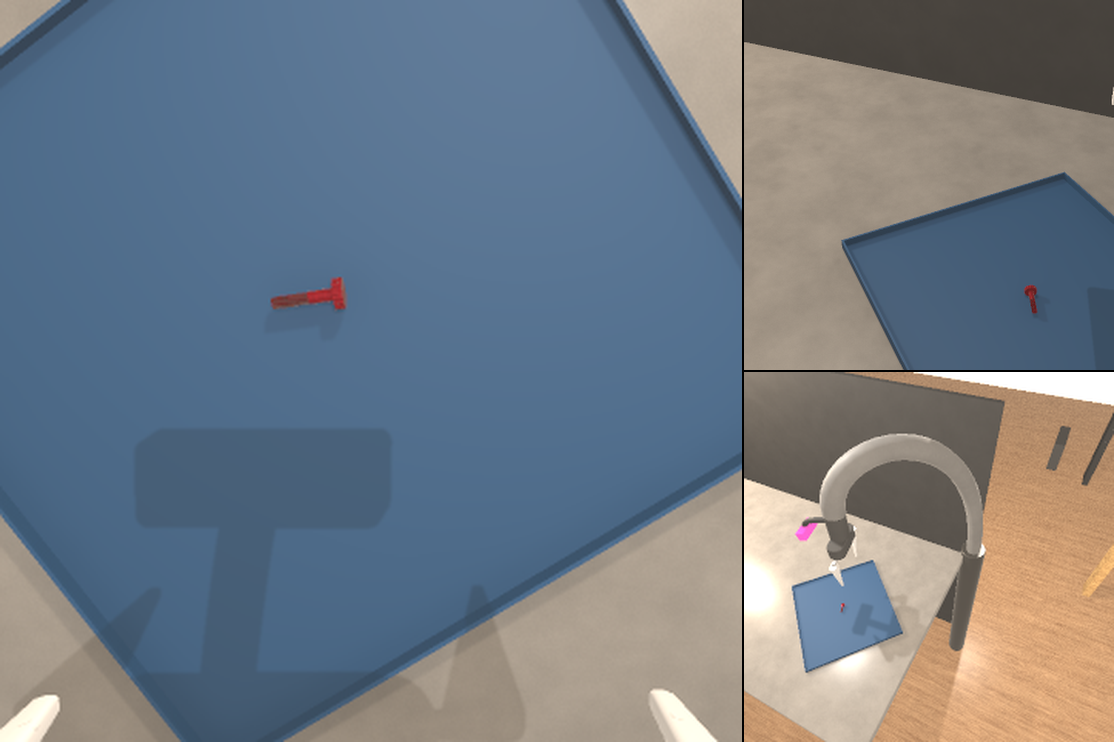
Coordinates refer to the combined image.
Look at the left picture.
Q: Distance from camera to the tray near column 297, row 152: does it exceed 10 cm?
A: yes
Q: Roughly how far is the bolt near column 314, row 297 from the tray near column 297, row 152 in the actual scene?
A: 5.5 cm
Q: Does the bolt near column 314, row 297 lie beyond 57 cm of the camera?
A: no
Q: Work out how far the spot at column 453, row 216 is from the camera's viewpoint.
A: 28.3 cm
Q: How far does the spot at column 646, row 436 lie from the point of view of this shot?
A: 29.5 cm
